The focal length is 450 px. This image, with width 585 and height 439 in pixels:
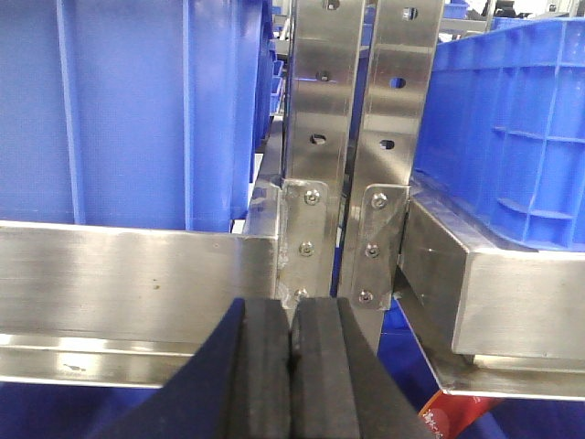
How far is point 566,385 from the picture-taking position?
335 mm

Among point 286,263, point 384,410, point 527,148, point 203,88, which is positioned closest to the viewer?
point 384,410

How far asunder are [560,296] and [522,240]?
48 millimetres

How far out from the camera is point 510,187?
353 mm

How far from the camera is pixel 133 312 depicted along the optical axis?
283 millimetres

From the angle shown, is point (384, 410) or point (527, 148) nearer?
point (384, 410)

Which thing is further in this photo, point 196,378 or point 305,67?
point 305,67

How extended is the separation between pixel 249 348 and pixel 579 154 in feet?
0.994

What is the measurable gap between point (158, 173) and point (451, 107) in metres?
0.335

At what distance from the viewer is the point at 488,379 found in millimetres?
328

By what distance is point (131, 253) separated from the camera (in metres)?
0.273

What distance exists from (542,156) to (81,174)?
30.6cm

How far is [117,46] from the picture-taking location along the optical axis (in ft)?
0.824

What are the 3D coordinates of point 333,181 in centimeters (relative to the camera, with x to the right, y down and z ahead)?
(4.5, -1.5, 38.0)

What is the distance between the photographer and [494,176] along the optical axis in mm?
375

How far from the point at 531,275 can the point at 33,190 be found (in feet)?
1.018

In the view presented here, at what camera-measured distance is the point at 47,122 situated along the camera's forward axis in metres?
0.264

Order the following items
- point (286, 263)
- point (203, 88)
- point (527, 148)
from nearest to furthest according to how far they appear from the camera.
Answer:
point (203, 88), point (527, 148), point (286, 263)

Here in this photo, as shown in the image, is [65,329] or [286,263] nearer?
[65,329]

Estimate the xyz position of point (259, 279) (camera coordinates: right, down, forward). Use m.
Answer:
(-0.013, 0.050, 0.279)

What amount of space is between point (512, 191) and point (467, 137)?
0.099 metres

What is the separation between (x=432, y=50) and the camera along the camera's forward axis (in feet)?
1.123

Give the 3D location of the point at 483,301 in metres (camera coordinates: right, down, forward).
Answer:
(0.129, 0.065, 0.289)
